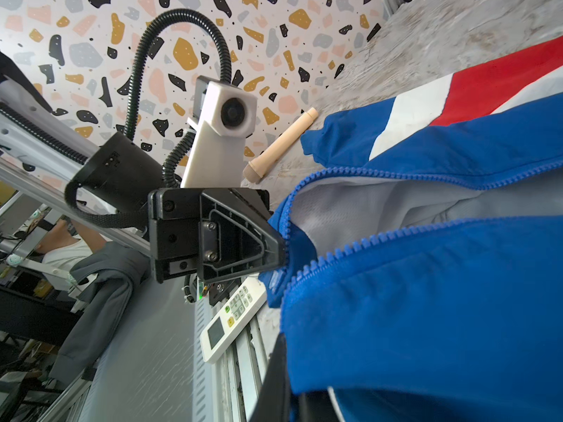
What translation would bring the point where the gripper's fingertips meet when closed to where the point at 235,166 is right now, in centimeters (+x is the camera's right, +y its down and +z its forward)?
(-4.3, -8.5, 11.0)

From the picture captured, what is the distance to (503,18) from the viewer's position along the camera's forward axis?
33.4cm

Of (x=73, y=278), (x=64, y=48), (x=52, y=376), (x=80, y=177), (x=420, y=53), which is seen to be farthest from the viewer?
(x=73, y=278)

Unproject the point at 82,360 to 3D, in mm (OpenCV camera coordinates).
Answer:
(-510, 360, 640)

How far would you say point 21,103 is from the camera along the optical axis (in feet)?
0.865

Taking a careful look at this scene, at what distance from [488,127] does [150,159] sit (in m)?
0.306

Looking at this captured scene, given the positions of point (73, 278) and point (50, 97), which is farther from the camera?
point (73, 278)

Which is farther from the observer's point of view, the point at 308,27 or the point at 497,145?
the point at 308,27

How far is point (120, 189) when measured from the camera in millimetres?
218

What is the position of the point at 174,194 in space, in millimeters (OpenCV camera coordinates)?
(-73, -10, 167)

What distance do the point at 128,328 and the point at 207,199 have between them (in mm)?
647

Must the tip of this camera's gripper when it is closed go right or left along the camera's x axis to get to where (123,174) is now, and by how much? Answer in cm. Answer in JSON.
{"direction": "left", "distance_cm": 14.3}

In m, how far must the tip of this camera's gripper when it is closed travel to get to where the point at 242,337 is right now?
0.272

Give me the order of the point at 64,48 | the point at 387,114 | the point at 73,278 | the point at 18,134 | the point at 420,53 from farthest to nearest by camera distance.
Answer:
the point at 73,278
the point at 64,48
the point at 420,53
the point at 387,114
the point at 18,134

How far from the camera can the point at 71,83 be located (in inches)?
22.91

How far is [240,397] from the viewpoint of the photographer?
284mm

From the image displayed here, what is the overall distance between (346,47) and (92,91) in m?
0.691

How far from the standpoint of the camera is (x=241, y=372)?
30.0cm

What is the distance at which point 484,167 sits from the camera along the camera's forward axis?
6.85 inches

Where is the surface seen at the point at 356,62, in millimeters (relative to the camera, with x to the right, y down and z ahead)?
(202, -371, 620)

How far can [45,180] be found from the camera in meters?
0.601

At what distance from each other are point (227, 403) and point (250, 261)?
0.234 meters

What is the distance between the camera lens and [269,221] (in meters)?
0.149

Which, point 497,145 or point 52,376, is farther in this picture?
point 52,376

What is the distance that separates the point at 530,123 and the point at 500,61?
0.509 ft

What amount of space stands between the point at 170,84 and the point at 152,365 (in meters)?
0.607

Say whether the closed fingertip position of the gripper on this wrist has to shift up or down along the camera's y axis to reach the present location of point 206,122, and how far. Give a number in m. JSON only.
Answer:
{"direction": "up", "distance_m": 0.110}
